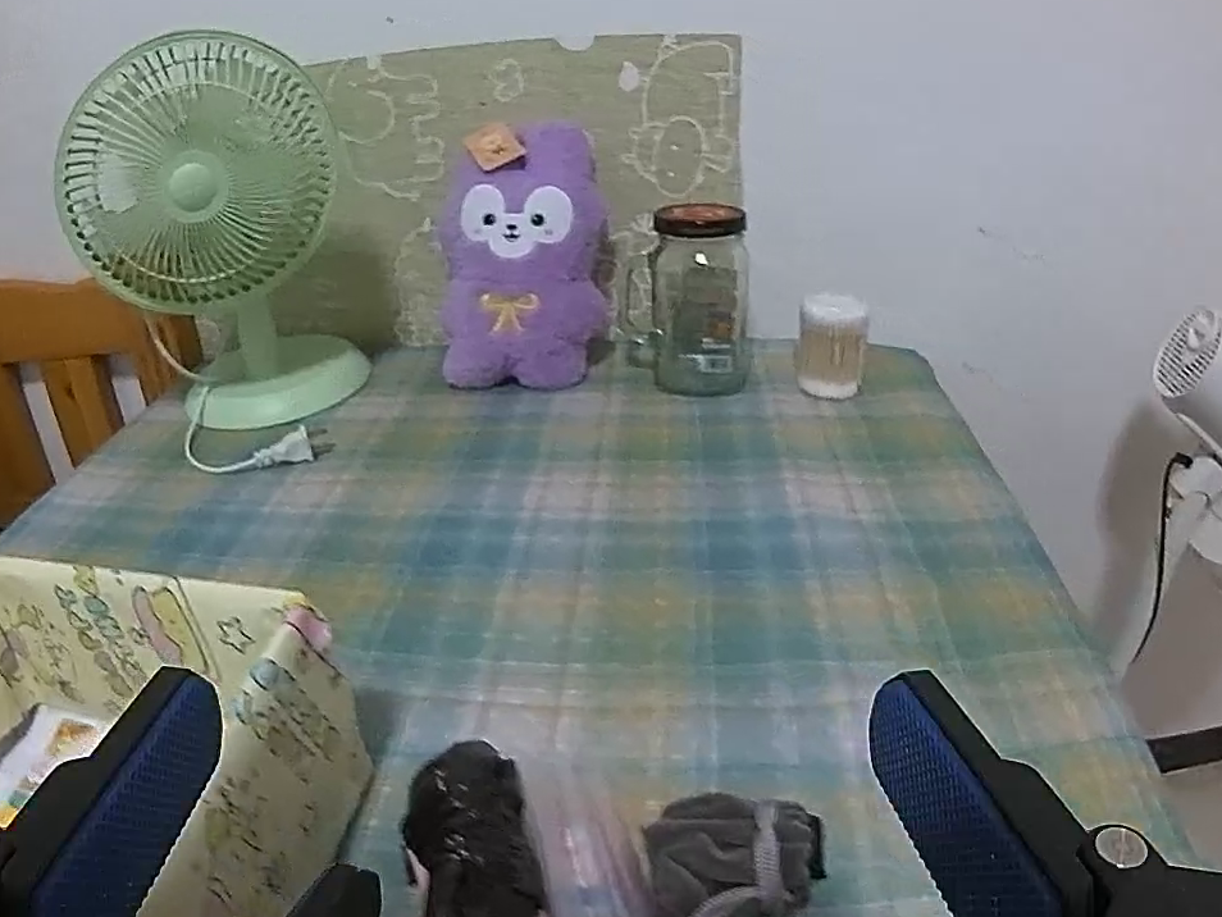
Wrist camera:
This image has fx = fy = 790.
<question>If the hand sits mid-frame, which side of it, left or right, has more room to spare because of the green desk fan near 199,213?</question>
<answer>right</answer>
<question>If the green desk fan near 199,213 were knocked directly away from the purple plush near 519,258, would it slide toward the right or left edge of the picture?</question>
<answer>left</answer>
